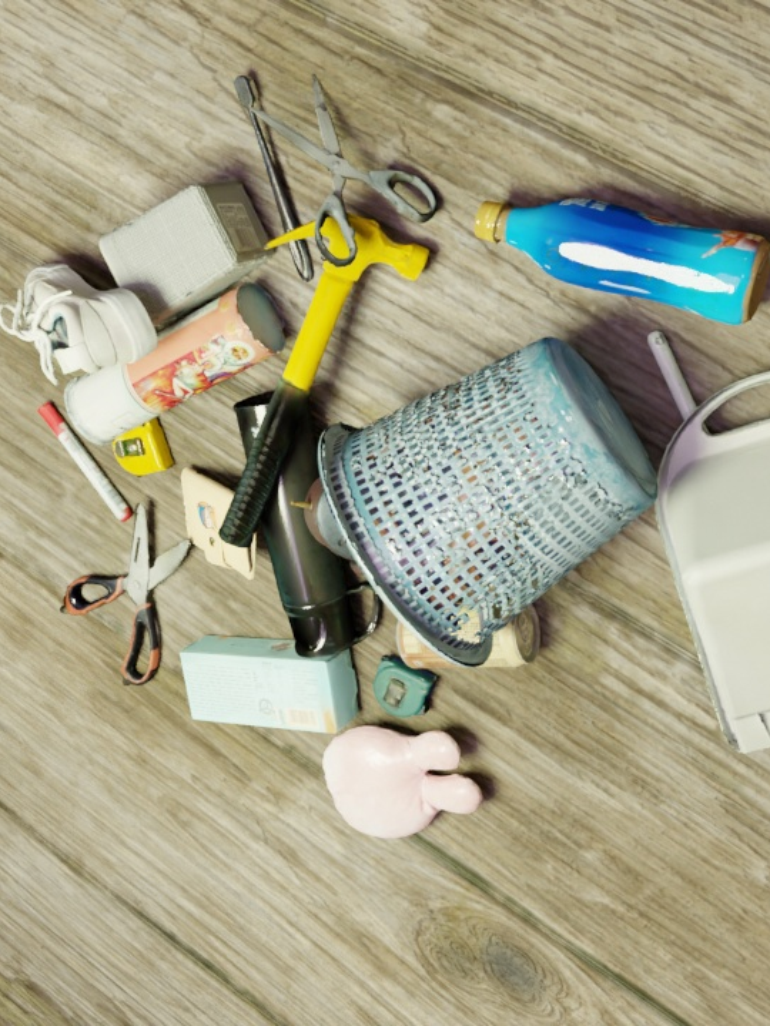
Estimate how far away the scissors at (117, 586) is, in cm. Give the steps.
Edges: (151, 508), (63, 611)
Physical size parallel to the image plane ≈ 14.0 cm
Apparent size = √((151 − 63)² + (611 − 508)²) = 135 px
Focal length ≈ 1310 px
Distance from the camera = focal length × physical size ÷ apparent size = 1310 × 14.0 ÷ 135 = 135.9 cm
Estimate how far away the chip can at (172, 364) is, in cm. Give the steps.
Edges: (69, 421), (277, 311)
Physical size parallel to the image plane ≈ 21.6 cm
Apparent size = √((277 − 69)² + (421 − 311)²) = 235 px
Distance from the camera = focal length × physical size ÷ apparent size = 1310 × 21.6 ÷ 235 = 120.4 cm
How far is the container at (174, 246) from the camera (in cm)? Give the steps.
Edges: (117, 286), (254, 208)
Physical size parallel to the image plane ≈ 13.8 cm
Apparent size = √((254 − 117)² + (286 − 208)²) = 158 px
Distance from the camera = focal length × physical size ÷ apparent size = 1310 × 13.8 ÷ 158 = 114.4 cm
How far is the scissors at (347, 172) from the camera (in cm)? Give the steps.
Edges: (235, 78), (357, 251)
Physical size parallel to the image plane ≈ 17.2 cm
Apparent size = √((357 − 235)² + (251 − 78)²) = 212 px
Distance from the camera = focal length × physical size ÷ apparent size = 1310 × 17.2 ÷ 212 = 106.3 cm
